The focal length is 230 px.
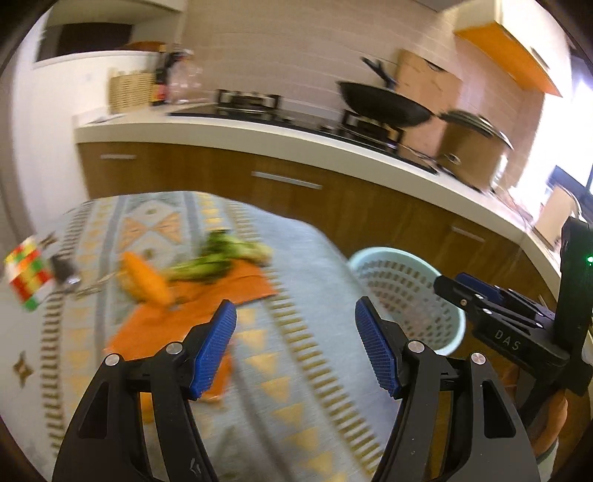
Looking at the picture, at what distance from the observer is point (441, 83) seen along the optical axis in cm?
63.5

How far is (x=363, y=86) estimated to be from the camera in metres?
0.449

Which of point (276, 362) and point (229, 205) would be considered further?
point (229, 205)

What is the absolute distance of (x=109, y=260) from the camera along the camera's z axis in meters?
0.208

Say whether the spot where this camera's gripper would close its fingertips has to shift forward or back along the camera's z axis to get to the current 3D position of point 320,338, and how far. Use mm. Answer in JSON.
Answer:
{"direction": "forward", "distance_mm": 88}

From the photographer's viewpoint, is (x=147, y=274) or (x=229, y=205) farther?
(x=229, y=205)

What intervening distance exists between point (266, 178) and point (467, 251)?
0.576 m

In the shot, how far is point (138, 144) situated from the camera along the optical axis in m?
0.416

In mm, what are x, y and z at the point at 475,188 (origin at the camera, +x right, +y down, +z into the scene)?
(608, -193, 576)

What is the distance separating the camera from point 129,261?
187mm

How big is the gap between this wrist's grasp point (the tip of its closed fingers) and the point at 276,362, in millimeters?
91

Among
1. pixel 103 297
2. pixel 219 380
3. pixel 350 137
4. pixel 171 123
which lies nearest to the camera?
pixel 219 380

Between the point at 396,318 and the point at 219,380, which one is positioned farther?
the point at 396,318

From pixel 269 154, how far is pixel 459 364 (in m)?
0.437

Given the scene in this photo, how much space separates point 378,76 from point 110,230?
3.342 feet

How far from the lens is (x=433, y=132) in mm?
751

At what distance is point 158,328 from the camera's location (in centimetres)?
15.9

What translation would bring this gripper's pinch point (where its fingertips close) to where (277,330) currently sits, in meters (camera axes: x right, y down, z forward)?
(-0.018, 0.049, 0.082)

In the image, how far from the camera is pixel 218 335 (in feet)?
0.300

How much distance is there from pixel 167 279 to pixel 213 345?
16.4 centimetres

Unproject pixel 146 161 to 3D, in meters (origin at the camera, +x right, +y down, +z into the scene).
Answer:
(-0.371, -0.209, 0.446)

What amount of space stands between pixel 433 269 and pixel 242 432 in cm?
47.3

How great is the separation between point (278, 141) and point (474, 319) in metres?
0.411

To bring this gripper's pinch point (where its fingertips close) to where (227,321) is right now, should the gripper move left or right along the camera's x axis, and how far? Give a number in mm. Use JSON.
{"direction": "left", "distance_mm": 34}

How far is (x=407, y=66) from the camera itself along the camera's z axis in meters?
0.628

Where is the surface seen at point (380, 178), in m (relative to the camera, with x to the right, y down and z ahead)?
(0.169, -0.135, 0.422)

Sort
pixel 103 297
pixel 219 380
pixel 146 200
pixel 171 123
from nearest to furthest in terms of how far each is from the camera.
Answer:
pixel 219 380 → pixel 103 297 → pixel 146 200 → pixel 171 123
